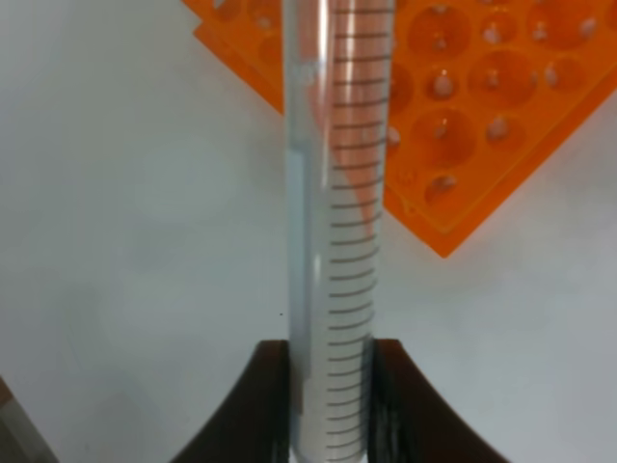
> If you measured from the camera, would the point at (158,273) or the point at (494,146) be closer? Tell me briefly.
The point at (494,146) is nearer the lens.
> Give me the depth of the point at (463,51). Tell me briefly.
I'd estimate 11.2 in.
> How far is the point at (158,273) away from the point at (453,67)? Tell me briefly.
I'd say 7.3 in.
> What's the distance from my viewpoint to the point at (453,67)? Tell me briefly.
Approximately 11.2 in.
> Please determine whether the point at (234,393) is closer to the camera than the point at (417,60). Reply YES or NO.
YES
